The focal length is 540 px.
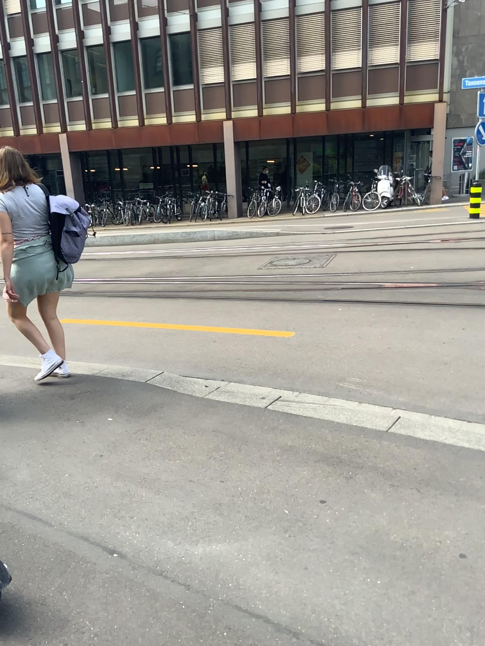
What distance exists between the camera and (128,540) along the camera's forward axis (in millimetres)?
2172

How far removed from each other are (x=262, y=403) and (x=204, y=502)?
3.70ft

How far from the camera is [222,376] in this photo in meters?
4.04

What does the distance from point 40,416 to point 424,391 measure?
249 cm

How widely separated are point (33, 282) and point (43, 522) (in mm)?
1962

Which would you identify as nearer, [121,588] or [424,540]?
[121,588]

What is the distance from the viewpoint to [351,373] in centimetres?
395

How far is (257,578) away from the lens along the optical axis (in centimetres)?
193

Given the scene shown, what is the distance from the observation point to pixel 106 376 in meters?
4.07

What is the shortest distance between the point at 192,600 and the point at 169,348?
3172 millimetres

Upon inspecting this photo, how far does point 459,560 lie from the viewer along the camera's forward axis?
6.38 feet

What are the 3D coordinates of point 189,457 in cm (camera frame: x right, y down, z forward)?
(-27, 74, 281)

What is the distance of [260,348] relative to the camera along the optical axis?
466cm

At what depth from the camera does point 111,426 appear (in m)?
3.20

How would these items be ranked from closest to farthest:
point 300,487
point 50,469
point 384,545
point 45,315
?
point 384,545 → point 300,487 → point 50,469 → point 45,315

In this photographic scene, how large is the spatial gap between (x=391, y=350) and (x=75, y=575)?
9.89ft

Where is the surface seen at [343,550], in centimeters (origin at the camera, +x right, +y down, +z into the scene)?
(39, 89, 204)

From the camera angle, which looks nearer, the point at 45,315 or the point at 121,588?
the point at 121,588

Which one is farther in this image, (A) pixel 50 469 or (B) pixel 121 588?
(A) pixel 50 469

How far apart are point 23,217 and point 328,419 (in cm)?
244

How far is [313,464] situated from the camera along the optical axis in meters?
2.67

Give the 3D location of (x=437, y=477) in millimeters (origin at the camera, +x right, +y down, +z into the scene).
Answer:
(910, 750, 2494)

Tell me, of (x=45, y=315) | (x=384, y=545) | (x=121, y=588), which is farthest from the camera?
(x=45, y=315)
